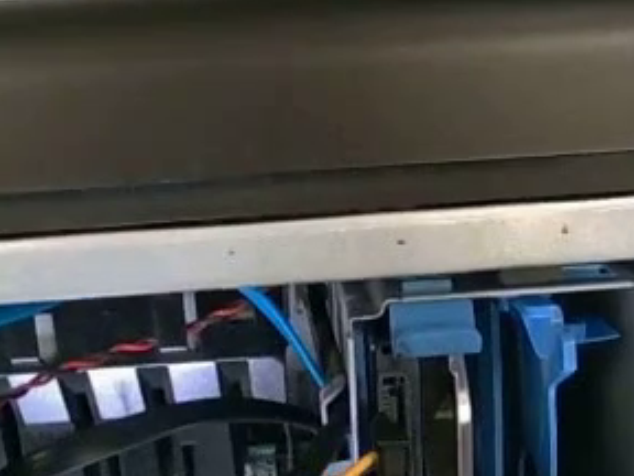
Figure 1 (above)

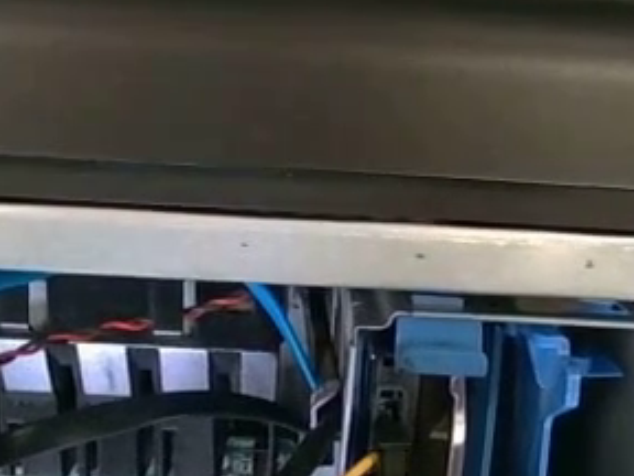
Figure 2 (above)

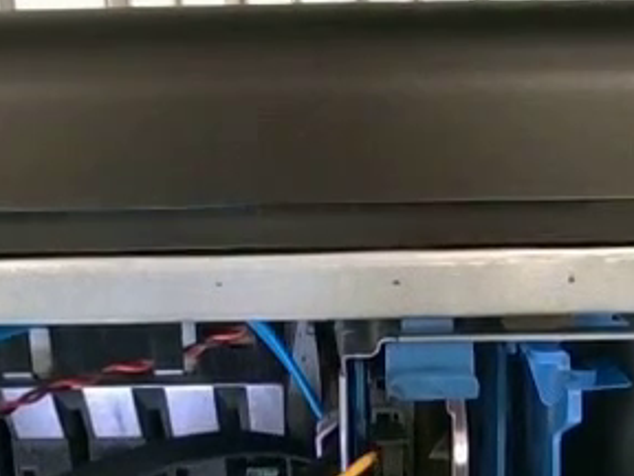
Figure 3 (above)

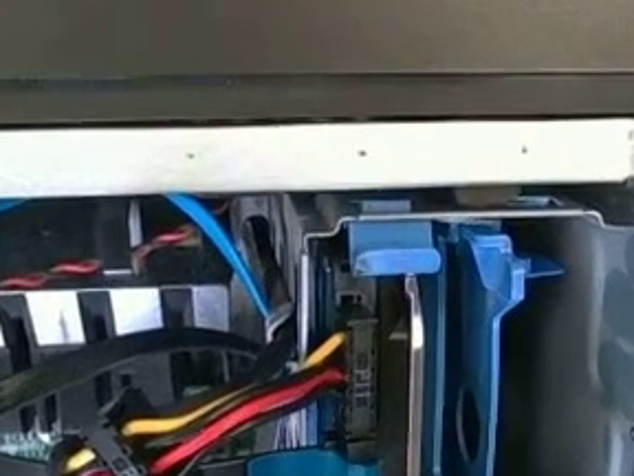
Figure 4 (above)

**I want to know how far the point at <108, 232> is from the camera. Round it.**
about 20 cm

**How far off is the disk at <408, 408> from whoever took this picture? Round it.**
about 18 cm

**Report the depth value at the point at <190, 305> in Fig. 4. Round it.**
about 22 cm

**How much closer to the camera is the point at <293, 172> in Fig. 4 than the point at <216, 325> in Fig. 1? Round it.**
7 cm

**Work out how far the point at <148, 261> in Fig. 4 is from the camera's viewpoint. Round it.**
about 21 cm

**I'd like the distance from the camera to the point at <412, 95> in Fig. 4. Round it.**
about 14 cm

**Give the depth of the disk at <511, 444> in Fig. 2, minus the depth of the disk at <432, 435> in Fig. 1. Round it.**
3 cm

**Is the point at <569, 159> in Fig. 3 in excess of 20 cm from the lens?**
no

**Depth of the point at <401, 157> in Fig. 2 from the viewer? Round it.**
about 14 cm

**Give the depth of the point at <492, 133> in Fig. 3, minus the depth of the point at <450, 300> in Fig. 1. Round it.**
-3 cm

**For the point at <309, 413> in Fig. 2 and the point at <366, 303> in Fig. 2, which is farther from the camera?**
the point at <309, 413> in Fig. 2

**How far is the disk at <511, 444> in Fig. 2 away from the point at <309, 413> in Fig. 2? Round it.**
about 5 cm

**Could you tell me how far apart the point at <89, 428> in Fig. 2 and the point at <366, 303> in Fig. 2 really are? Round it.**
about 8 cm

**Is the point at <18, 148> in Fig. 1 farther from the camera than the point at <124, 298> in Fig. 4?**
no

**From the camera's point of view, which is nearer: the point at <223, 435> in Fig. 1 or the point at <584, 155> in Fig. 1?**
the point at <584, 155> in Fig. 1

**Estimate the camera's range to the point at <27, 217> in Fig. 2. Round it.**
about 14 cm

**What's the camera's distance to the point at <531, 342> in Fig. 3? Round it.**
about 17 cm

